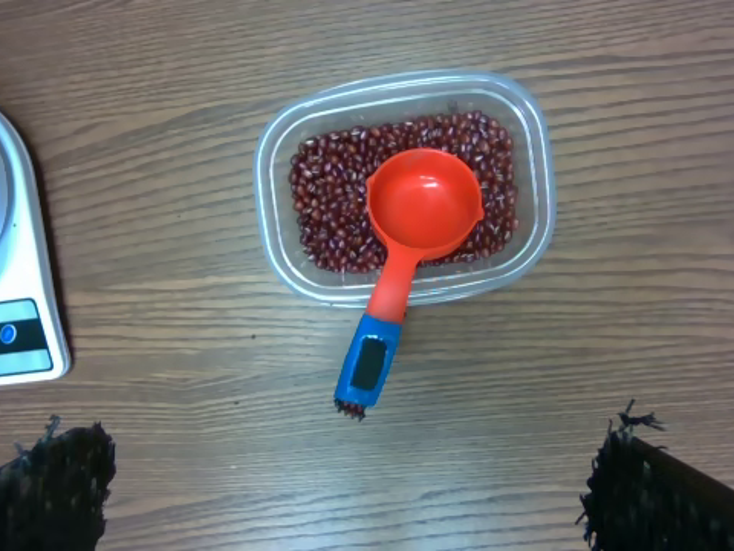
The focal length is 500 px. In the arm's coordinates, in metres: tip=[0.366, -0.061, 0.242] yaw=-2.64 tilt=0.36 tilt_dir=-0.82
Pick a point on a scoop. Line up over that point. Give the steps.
Scoop: pixel (425, 192)
Where the gripper would land: (388, 314)
Gap right in the picture ~ 0.020 m
Gap up in the picture ~ 0.067 m
Picture right, in the arm's axes = (cos(yaw), sin(yaw)) = (cos(-2.64), sin(-2.64)) = (-0.877, -0.481)
Picture up, in the arm's axes = (-sin(yaw), cos(yaw)) = (0.481, -0.877)
Move = gap right * picture right + gap up * picture up = 0.020 * (-0.877, -0.481) + 0.067 * (0.481, -0.877) = (0.015, -0.068) m
Target = tip + move = (0.366, -0.061) + (0.015, -0.068) = (0.381, -0.129) m
Length of the move = sqrt(0.015**2 + (-0.068)**2) = 0.070 m
Already lined up (within 0.02 m)? 0.070 >= 0.02, so no
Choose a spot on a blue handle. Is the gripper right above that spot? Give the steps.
Blue handle: pixel (367, 361)
Where the gripper would land: (388, 314)
Gap right in the picture ~ -0.010 m
Gap up in the picture ~ -0.023 m
Picture right, in the arm's axes = (cos(yaw), sin(yaw)) = (cos(-2.64), sin(-2.64)) = (-0.877, -0.481)
Picture up, in the arm's axes = (-sin(yaw), cos(yaw)) = (0.481, -0.877)
Move = gap right * picture right + gap up * picture up = -0.010 * (-0.877, -0.481) + (-0.023) * (0.481, -0.877) = (-0.002, 0.025) m
Target = tip + move = (0.366, -0.061) + (-0.002, 0.025) = (0.364, -0.036) m
Length of the move = sqrt((-0.002)**2 + 0.025**2) = 0.025 m
Lined up (within 0.02 m)? 0.025 >= 0.02, so no
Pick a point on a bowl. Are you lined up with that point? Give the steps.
Bowl: pixel (395, 98)
Where the gripper would land: (388, 314)
Gap right in the picture ~ 0.002 m
Gap up in the picture ~ 0.115 m
Picture right, in the arm's axes = (cos(yaw), sin(yaw)) = (cos(-2.64), sin(-2.64)) = (-0.877, -0.481)
Picture up, in the arm's axes = (-sin(yaw), cos(yaw)) = (0.481, -0.877)
Move = gap right * picture right + gap up * picture up = 0.002 * (-0.877, -0.481) + 0.115 * (0.481, -0.877) = (0.054, -0.102) m
Target = tip + move = (0.366, -0.061) + (0.054, -0.102) = (0.420, -0.163) m
Length of the move = sqrt(0.054**2 + (-0.102)**2) = 0.115 m
Lined up (within 0.02 m)? 0.115 >= 0.02, so no
